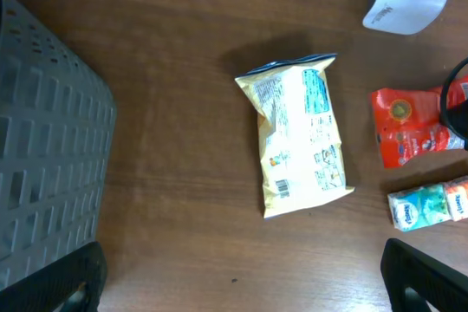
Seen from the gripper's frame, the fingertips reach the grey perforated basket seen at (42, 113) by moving 15.7 centimeters left, 0.8 centimeters up and 13.6 centimeters forward.
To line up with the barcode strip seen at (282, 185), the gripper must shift right.
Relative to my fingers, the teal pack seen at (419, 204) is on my right.
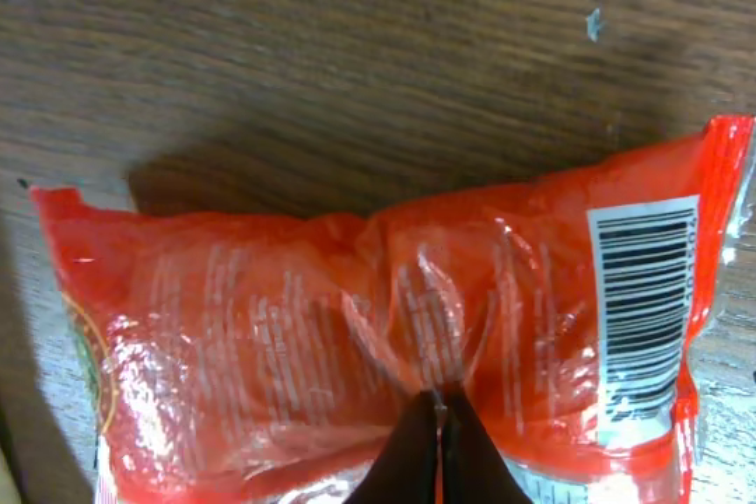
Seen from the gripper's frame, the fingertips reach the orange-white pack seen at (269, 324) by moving 3.5 centimeters left, 1.8 centimeters up and 0.7 centimeters forward.
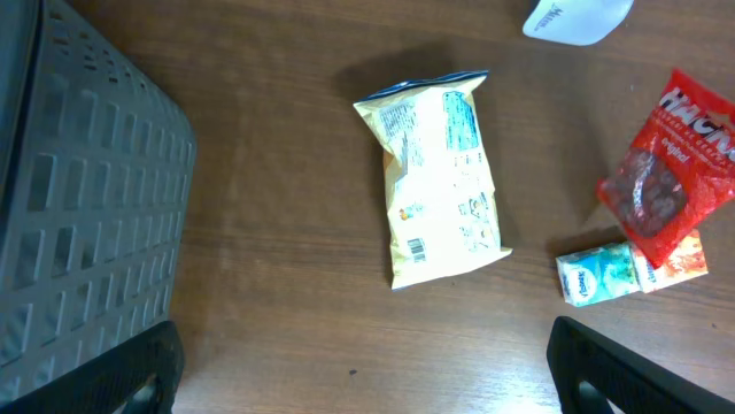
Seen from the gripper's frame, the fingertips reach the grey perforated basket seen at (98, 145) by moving 15.7 centimeters left, 1.1 centimeters up and 13.7 centimeters forward.
